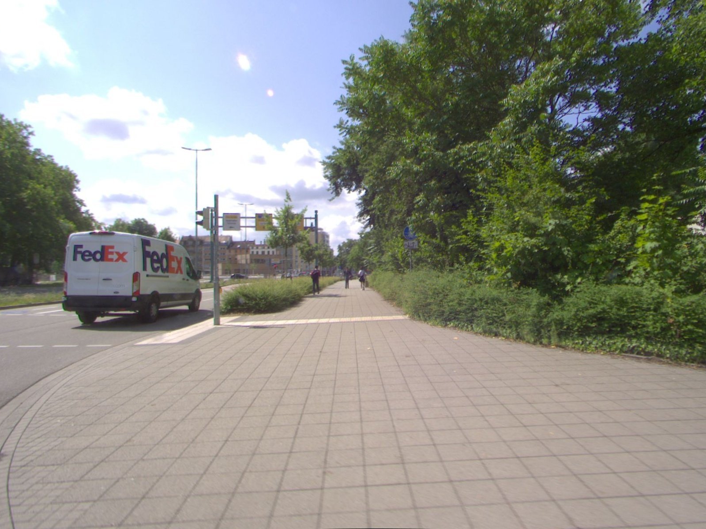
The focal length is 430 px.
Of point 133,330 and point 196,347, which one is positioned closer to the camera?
point 196,347

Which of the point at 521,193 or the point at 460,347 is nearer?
the point at 460,347

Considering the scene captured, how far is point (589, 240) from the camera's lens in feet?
27.5

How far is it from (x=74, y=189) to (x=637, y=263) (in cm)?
6936

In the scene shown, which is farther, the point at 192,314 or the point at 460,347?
the point at 192,314

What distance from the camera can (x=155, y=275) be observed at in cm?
1319

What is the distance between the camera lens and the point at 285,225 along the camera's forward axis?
2529 centimetres

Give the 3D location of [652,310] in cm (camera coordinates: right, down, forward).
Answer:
(467, 69, 650)

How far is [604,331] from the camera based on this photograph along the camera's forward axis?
6.84 meters

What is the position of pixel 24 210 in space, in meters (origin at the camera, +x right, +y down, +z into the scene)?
(-31.70, -4.98, 43.77)

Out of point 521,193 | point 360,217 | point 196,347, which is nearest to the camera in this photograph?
point 196,347

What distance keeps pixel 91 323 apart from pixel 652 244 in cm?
1411

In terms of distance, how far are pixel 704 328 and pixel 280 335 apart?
25.5 ft

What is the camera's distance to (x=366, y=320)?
12.0 m

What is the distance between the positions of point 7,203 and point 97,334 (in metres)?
40.3

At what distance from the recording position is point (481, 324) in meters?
8.62

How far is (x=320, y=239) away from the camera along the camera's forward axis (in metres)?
53.3

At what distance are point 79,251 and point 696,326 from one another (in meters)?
13.6

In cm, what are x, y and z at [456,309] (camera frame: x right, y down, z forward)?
(230, 95, 942)

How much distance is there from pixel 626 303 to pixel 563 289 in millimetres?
1447

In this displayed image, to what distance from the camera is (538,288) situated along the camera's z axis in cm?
877

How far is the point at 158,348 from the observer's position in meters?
8.65

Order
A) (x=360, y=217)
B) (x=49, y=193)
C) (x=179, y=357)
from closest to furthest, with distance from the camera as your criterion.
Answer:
(x=179, y=357) → (x=360, y=217) → (x=49, y=193)
